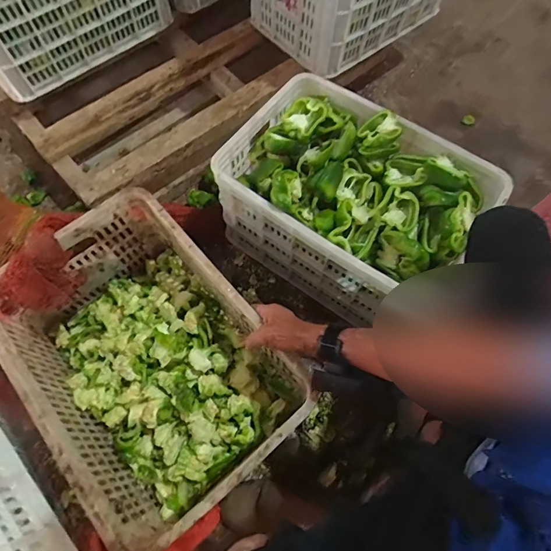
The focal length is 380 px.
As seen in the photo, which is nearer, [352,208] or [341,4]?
[352,208]

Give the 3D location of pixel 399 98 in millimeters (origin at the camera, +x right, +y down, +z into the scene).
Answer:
(434, -619, 1337)

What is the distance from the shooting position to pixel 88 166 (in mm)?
1014

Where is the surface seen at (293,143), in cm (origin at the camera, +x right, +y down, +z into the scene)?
(3.5, -26.0, 75.3)

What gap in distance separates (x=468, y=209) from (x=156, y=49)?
1078mm

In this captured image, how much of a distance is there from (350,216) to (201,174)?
1.598 ft

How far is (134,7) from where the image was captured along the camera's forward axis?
97.4cm

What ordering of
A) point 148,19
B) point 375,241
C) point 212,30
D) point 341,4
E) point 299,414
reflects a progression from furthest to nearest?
point 212,30 > point 148,19 > point 341,4 > point 375,241 > point 299,414

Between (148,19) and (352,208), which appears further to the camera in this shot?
(148,19)

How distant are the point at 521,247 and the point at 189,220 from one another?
712mm

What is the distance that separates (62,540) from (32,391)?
0.213 metres

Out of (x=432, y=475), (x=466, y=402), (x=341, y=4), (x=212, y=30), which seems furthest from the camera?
(x=212, y=30)

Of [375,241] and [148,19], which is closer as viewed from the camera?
[375,241]

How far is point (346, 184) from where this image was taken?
2.529 ft

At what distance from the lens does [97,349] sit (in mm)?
779

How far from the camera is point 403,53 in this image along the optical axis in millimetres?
1443

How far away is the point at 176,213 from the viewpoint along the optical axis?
95.6 cm

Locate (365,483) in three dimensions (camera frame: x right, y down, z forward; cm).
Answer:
(17.8, 41.1, 75.5)

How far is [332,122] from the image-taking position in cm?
78.2

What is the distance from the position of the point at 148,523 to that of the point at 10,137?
3.567ft

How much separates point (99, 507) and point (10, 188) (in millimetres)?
913

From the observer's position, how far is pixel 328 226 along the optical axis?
2.332ft

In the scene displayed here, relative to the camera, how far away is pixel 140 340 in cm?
71.8
